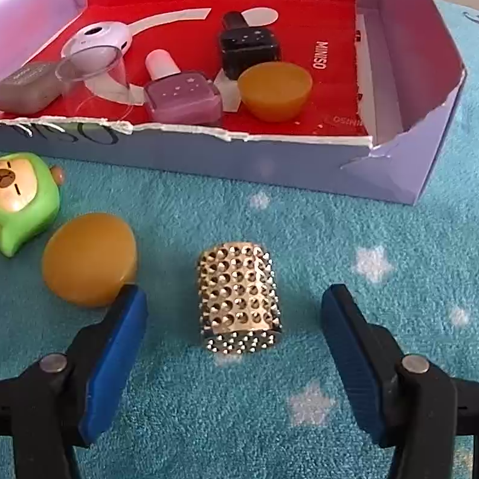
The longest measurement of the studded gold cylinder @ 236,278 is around 4 centimeters.
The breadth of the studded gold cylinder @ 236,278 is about 2 centimeters.
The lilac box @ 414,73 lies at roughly 16 centimeters from the camera.
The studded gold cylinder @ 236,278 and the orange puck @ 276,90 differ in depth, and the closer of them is the studded gold cylinder.
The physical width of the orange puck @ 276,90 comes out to 3 centimeters.
